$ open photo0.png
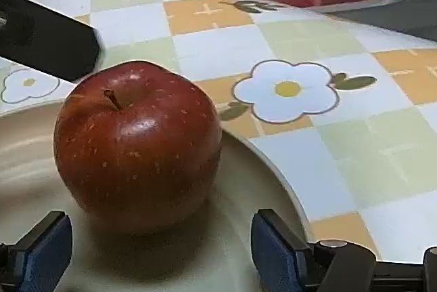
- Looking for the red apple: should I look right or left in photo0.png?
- Left.
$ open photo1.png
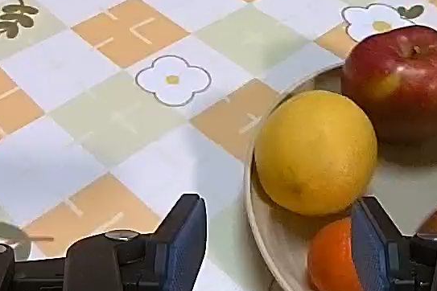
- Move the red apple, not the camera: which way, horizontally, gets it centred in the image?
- Left.
